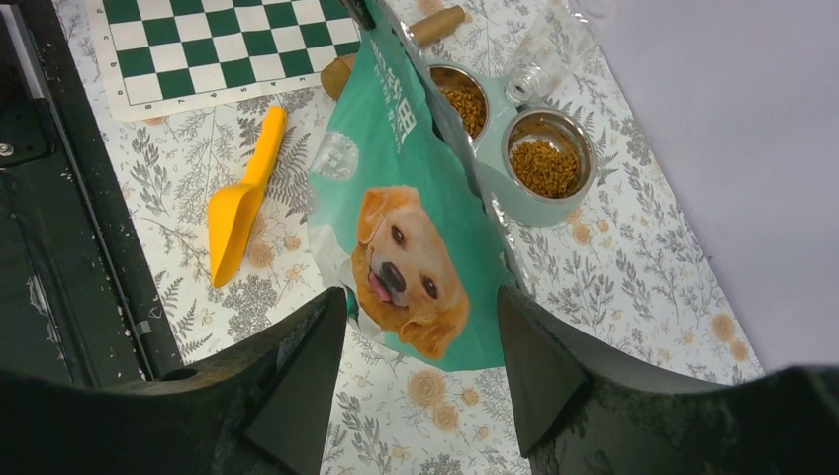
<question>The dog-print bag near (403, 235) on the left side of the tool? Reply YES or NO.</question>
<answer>YES</answer>
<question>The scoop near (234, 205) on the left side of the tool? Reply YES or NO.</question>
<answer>YES</answer>
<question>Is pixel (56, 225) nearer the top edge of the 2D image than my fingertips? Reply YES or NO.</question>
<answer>YES.</answer>
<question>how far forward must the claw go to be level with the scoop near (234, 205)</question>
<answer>Along the gripper's pointing direction, the scoop near (234, 205) lies ahead of the fingertips by 238 mm.</answer>
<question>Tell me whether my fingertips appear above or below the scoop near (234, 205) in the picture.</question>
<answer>In the picture, the fingertips are below the scoop near (234, 205).</answer>
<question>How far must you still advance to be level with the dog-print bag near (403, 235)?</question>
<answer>The axial distance from the jaws to the dog-print bag near (403, 235) is 87 mm.</answer>
